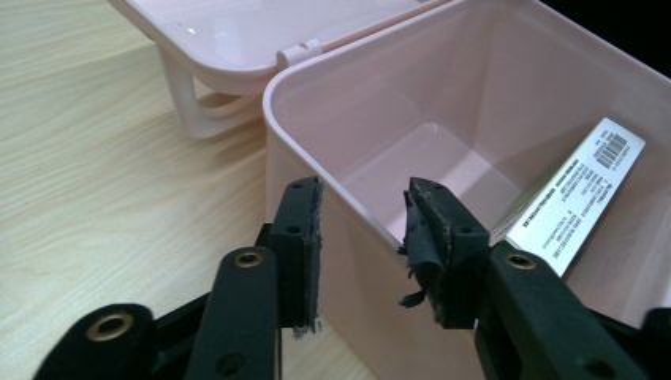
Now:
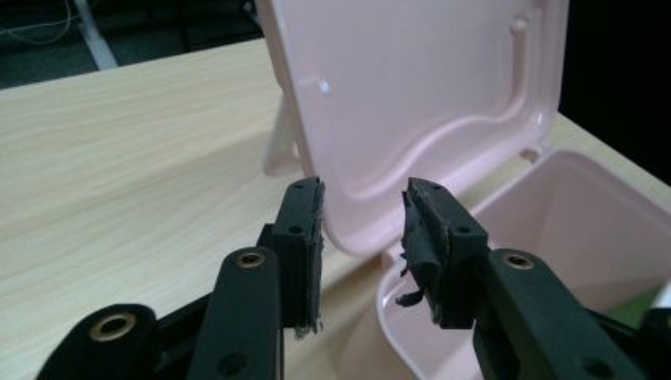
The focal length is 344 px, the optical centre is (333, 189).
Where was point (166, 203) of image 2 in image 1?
[65, 95]
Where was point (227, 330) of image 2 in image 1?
on the gripper
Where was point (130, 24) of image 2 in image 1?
out of view
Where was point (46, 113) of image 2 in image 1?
out of view
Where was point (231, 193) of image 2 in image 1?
[144, 85]
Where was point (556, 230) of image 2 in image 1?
[495, 93]
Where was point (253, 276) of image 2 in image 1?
on the gripper
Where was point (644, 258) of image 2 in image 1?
[579, 102]
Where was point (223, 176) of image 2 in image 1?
[135, 68]
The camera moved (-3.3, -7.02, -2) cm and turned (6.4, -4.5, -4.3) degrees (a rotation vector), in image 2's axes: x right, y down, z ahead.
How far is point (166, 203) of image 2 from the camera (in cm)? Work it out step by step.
Same point in image 1: (65, 95)
Lens distortion: small
Without the rotation = (65, 95) rotated by (-6.4, 4.5, 4.3) degrees = (118, 122)
Disparity in y = 122 − 203 = -81 px
Pixels from centre = 122 − 189 = -67 px
Depth = (focal length × move down − pixels from centre × move ahead) / disparity = (344 × (-7.02) − (-67) × (-2)) / (-81) = (-2414.88 − 134) / (-81) = -2548.88 / (-81) = 31.5 cm
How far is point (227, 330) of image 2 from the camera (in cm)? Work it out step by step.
Same point in image 1: it moves with the camera, so can't triangulate
Estimated depth ≈ 5.2 cm
